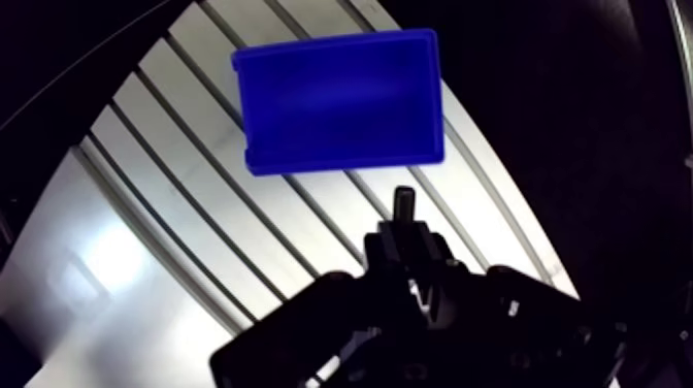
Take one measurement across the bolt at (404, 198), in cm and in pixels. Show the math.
Actual size ≈ 1.7 cm
Edge pixels: (404, 186), (404, 222)
Apparent size = 222 - 186 = 36 px
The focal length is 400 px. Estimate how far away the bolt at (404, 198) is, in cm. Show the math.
Distance = focal length × actual size / apparent size = 400 × 1.7 / 36 = 18.9 cm
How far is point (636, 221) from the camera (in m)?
1.289
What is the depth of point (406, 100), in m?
0.348
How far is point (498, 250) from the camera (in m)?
0.392
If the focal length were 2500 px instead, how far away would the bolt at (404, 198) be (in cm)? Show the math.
Distance = focal length × actual size / apparent size = 2500 × 1.7 / 36 = 118.1 cm
